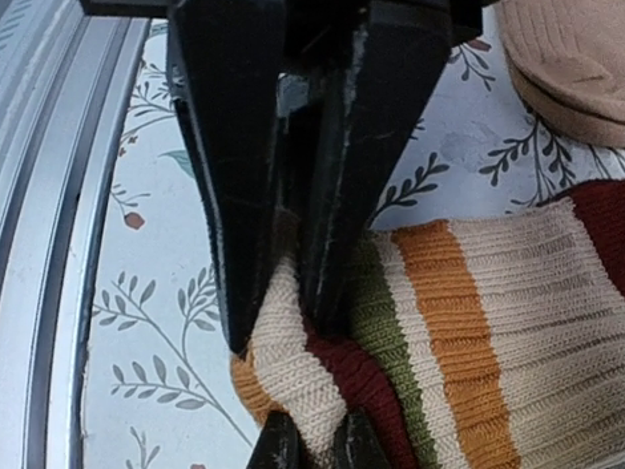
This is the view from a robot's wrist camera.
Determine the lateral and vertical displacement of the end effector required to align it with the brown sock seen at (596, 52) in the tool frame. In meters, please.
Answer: Right by 0.120 m, up by 0.074 m
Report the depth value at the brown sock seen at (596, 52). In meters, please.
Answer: 0.161 m
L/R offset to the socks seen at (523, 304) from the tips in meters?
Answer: Right by 0.054 m
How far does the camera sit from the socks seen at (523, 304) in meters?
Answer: 0.108 m
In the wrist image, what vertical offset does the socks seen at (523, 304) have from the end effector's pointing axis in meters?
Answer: Up by 0.015 m
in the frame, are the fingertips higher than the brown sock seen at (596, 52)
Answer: No
